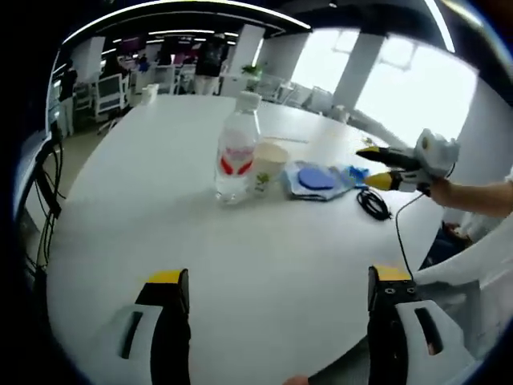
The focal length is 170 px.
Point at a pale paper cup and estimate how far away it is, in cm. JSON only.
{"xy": [269, 158], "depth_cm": 27.4}
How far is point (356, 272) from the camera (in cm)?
24.9
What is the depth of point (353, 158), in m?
0.68
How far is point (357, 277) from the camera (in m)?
0.24
